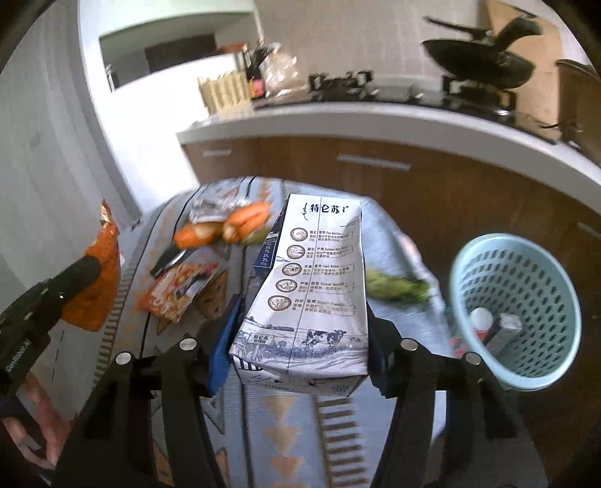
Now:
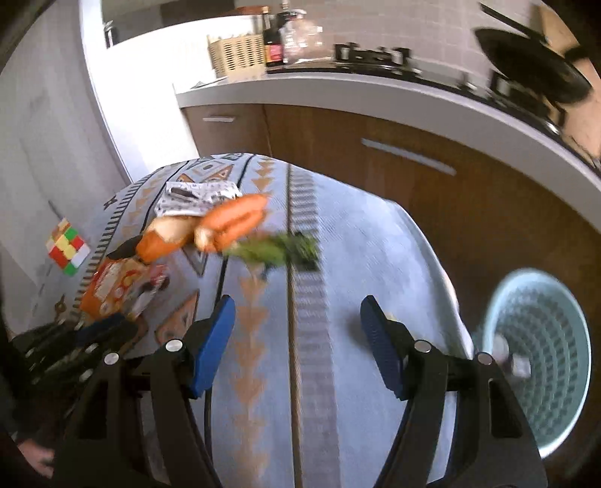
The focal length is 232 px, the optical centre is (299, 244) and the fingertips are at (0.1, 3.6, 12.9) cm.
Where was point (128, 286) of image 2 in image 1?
[182, 282]
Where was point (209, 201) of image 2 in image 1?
[229, 209]
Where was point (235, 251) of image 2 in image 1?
[251, 239]
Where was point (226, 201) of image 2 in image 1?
[240, 208]
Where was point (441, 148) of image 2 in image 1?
[402, 152]
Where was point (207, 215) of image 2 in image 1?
[228, 218]
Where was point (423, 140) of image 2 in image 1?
[386, 148]
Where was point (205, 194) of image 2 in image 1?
[224, 205]
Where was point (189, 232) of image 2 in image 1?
[216, 232]
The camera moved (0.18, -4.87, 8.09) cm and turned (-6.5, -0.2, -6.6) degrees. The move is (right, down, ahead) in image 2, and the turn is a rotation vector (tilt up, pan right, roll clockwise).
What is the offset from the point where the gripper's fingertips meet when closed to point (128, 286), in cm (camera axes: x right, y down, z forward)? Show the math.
Same point in image 1: (182, 282)
Lens distortion: too large to triangulate
Estimated depth ≈ 17.9 cm
Right of the camera ≈ -16.7 cm
Down from the camera ≈ 4.2 cm
Offset = (right, down, depth) - fingertips = (-16.7, 4.2, 17.9) - (0.1, 3.6, 12.9) = (-16.8, 0.6, 5.0) cm
Between the fingers? no
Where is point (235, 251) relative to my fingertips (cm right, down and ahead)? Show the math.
Same point in image 1: (251, 239)
Lens distortion: small
Corrected for the turn = (251, 239) rotated by (6.5, 0.2, 6.6) degrees = (254, 207)
Shift in y = 207 - 251 = -44 px
Pixels from centre = 207 - 244 = -37 px
Depth = (focal length * move down - pixels from centre * move ahead) / shift = (232 * (-4.87) - (-37) * 8.09) / (-44) = (-1129.84 - (-299.33)) / (-44) = -830.51 / (-44) = 18.9 cm
Right of the camera = (x - centre x) * depth / focal length = (235 - 299) * 18.9 / 232 = -5.2 cm
Down from the camera = (y - centre y) * depth / focal length = (251 - 244) * 18.9 / 232 = 0.6 cm
Offset = (right, down, depth) - fingertips = (-5.2, 0.6, 18.9) - (0.1, 3.6, 12.9) = (-5.3, -3.0, 6.0) cm
Between the fingers? no
